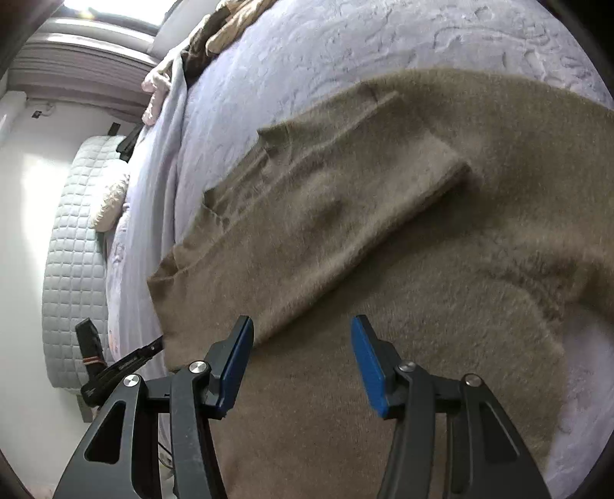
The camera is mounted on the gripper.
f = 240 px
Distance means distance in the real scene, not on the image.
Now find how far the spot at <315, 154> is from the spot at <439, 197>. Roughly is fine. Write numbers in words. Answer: Ten centimetres
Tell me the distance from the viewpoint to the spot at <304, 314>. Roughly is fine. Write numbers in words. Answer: Sixteen centimetres
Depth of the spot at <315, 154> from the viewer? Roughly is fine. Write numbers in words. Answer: Seventeen centimetres
